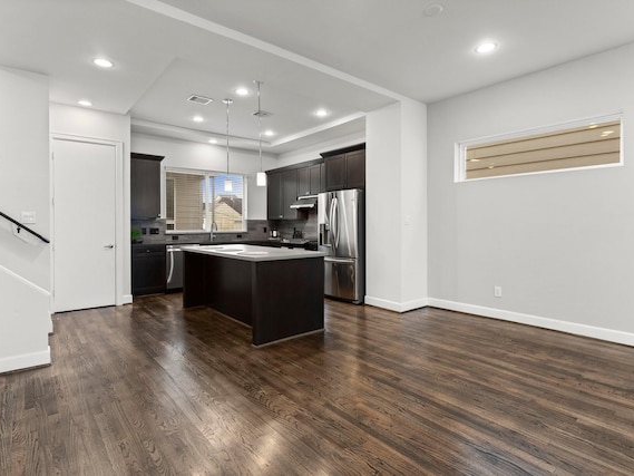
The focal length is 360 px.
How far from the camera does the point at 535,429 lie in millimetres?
2069

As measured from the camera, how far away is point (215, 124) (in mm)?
6159

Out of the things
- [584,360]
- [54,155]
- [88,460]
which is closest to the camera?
[88,460]

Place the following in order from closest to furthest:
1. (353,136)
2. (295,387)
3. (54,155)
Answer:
(295,387) < (54,155) < (353,136)

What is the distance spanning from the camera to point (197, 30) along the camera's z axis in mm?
2997

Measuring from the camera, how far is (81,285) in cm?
502

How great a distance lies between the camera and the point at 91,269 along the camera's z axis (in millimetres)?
5083

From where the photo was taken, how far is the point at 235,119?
19.3 ft

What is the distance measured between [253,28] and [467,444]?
3.44 meters

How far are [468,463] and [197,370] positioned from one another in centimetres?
207

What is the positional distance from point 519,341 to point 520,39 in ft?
9.55

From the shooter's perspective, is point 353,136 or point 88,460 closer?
point 88,460

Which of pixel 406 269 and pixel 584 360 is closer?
pixel 584 360

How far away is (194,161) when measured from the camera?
7152 millimetres

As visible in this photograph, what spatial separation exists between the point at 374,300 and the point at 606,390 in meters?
2.93

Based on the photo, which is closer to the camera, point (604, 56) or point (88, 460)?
point (88, 460)

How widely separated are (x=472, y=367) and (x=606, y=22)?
3.14 metres

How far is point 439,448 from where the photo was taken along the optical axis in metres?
1.89

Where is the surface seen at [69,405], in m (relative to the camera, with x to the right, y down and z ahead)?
(-1.63, 1.10, 2.36)

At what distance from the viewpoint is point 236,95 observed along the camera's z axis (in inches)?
190

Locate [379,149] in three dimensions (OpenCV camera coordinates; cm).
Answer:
(89, -125, 512)

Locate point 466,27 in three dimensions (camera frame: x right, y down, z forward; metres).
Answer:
(1.30, -1.83, 3.14)

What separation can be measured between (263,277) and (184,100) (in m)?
3.03
